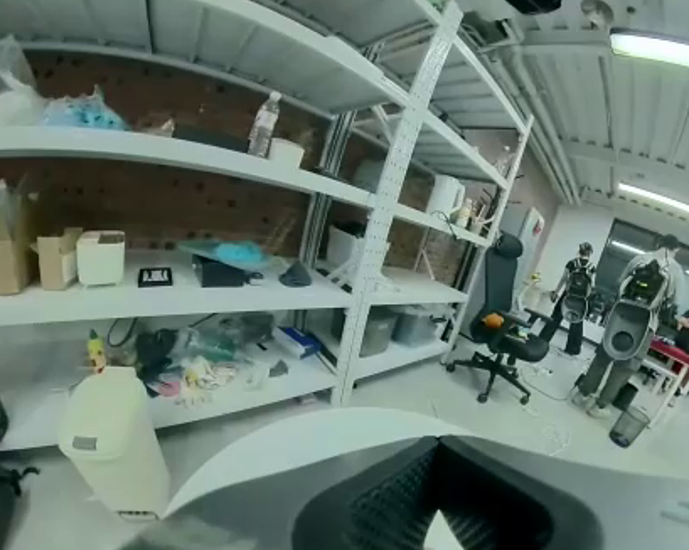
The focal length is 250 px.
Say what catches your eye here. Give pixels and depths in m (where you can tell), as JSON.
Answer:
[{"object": "black office chair", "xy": [509, 325], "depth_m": 1.238}, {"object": "white bin", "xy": [112, 443]}]

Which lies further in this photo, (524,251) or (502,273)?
(524,251)

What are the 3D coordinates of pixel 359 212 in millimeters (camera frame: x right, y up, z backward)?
(88, 400, -1646)

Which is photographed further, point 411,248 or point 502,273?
point 411,248

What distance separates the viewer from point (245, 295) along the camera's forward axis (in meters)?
0.86

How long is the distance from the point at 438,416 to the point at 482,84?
1.80m

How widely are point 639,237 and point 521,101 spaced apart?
3.43m

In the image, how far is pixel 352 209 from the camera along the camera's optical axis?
161.7 centimetres

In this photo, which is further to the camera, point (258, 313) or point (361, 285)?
point (258, 313)

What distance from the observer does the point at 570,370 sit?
179.5 centimetres

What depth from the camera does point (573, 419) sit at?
110.8 centimetres

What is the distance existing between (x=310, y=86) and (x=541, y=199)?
3634mm

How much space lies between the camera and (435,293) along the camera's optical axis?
1.42 meters

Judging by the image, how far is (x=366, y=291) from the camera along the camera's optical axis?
1073mm

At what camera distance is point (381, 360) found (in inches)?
52.56

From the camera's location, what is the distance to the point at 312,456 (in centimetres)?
29.1

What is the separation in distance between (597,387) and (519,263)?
4.259ft

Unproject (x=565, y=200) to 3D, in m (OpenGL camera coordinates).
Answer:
(3.730, 1.470, -3.320)
